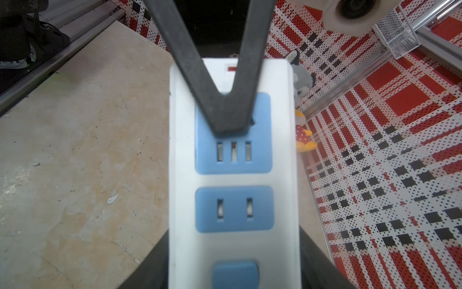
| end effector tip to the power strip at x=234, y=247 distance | 1.3 in. |
